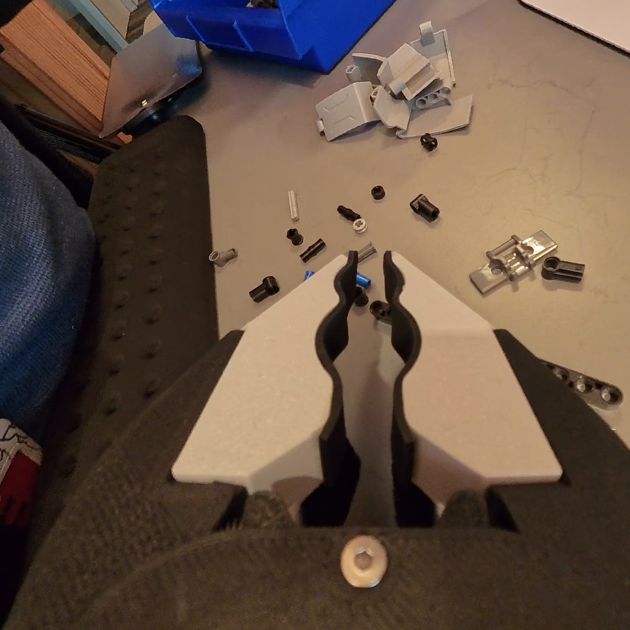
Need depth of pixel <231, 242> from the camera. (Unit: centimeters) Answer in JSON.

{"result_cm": 25.8}

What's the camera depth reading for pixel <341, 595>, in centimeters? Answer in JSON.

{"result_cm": 4.8}

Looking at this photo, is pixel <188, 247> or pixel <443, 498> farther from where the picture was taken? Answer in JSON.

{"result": "pixel <188, 247>"}

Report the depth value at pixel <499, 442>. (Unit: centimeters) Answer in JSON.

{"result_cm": 6.6}

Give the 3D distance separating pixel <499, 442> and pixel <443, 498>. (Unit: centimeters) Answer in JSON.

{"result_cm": 1.5}

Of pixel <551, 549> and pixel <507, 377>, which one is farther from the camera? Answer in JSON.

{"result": "pixel <507, 377>"}

